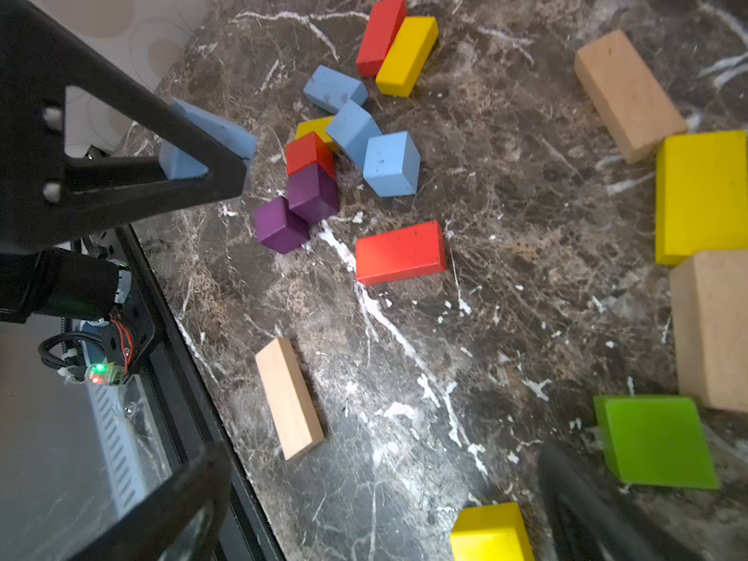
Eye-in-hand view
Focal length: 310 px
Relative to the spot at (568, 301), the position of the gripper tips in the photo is lower.
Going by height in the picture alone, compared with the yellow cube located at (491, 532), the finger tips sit higher.
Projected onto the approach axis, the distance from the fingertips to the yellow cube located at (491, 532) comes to 1.5 cm.
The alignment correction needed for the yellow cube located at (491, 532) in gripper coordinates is 4.7 cm right and 6.7 cm down.
